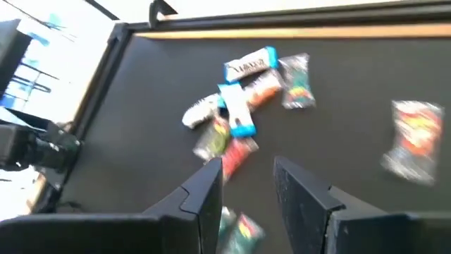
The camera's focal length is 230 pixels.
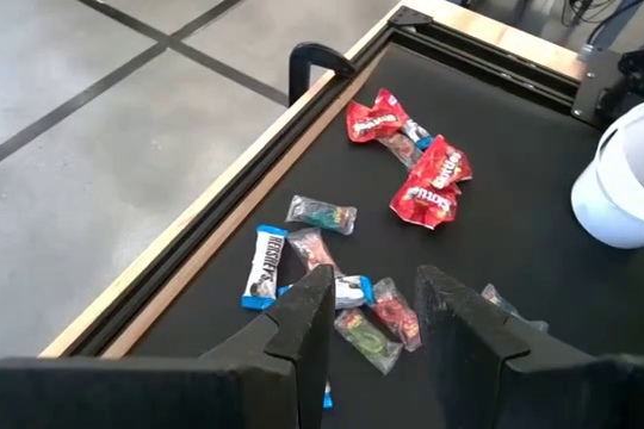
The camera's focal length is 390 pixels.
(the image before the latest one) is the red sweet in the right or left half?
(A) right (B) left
A
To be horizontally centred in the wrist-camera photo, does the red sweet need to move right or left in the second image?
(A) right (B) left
B
